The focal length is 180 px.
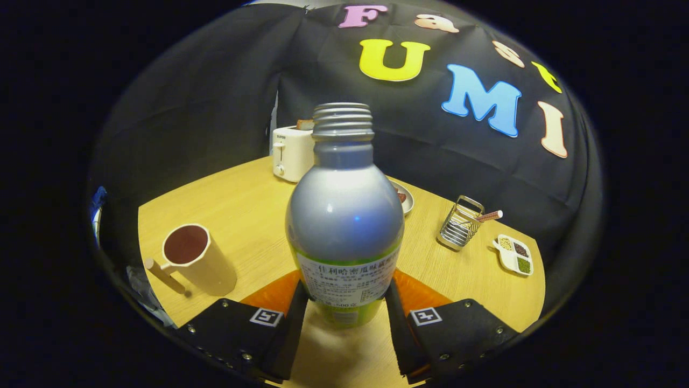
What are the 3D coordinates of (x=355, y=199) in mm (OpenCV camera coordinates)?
(3, -1, 74)

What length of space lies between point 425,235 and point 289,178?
1.338 feet

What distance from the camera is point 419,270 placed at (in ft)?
0.934

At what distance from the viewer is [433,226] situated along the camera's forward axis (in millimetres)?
394

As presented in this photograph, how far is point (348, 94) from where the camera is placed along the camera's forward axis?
646mm

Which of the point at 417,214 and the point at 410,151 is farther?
the point at 410,151

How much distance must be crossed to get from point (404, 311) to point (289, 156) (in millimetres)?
480

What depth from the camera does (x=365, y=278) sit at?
3.31 inches

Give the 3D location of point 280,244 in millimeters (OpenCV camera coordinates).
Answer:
(-133, 95, 313)

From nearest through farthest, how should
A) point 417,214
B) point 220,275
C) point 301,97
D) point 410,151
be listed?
point 220,275 < point 417,214 < point 410,151 < point 301,97

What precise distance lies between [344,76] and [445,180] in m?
0.679

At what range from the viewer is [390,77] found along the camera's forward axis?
20.56 inches

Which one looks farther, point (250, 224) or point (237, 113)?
point (237, 113)

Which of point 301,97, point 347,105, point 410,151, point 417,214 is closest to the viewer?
point 347,105

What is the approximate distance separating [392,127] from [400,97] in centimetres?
14.8

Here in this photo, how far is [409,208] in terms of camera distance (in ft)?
1.378

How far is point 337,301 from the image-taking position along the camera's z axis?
9.5 cm

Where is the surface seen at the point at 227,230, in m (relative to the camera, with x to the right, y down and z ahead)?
(-0.267, 0.075, 0.318)

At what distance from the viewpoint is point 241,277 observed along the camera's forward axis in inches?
9.12

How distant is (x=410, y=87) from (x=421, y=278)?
27.82 inches

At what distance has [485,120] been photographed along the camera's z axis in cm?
41.7

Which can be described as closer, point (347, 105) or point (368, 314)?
point (347, 105)

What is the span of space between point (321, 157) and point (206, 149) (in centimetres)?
101.2
